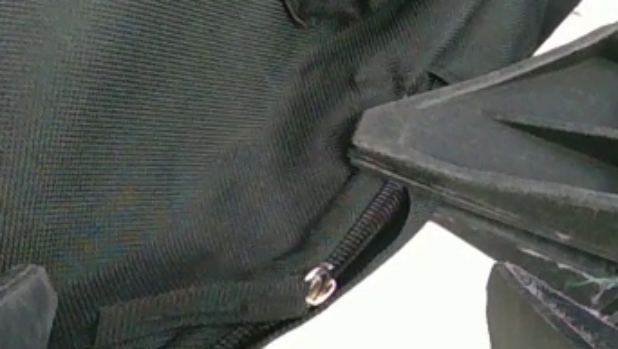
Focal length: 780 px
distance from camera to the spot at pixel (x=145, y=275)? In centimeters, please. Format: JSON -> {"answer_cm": 18.7}
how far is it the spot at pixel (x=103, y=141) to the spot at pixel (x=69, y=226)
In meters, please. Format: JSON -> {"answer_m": 0.021}
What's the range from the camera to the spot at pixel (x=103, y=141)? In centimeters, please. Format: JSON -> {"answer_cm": 17.8}
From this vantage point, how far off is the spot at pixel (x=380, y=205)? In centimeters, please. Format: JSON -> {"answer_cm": 20.4}
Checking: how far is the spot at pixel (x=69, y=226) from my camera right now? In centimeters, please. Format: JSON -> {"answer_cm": 17.5}
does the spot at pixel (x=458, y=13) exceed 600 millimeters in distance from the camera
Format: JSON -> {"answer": false}
